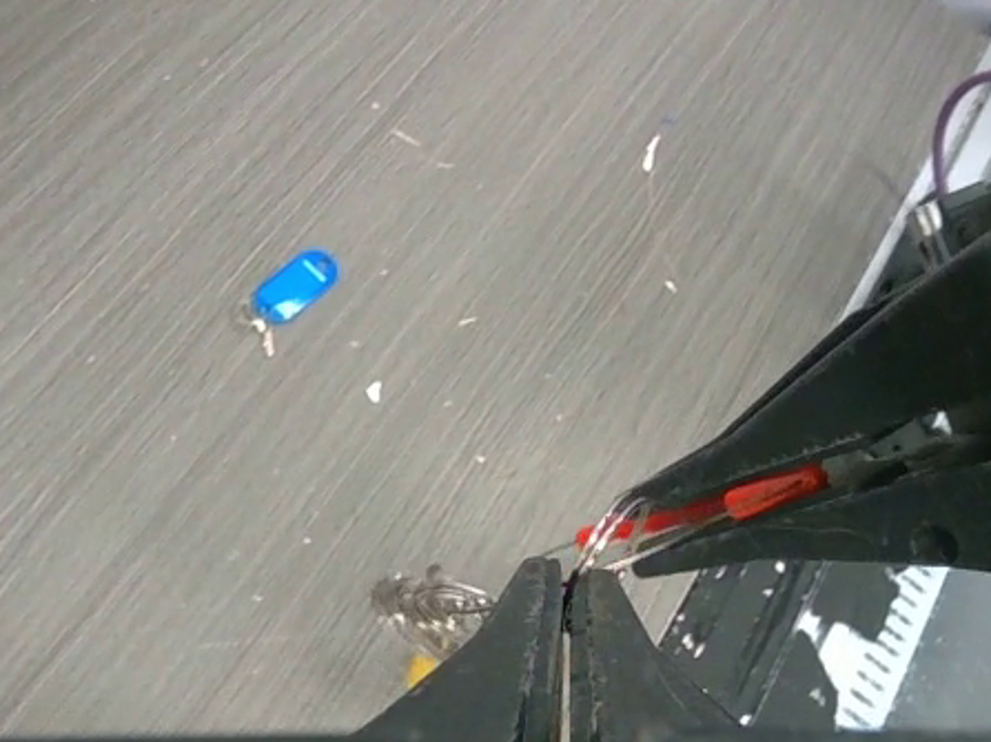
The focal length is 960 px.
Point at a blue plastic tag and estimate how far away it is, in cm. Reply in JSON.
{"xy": [298, 282], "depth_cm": 48.4}
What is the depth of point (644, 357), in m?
0.537
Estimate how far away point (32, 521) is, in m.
0.417
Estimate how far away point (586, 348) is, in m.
0.527
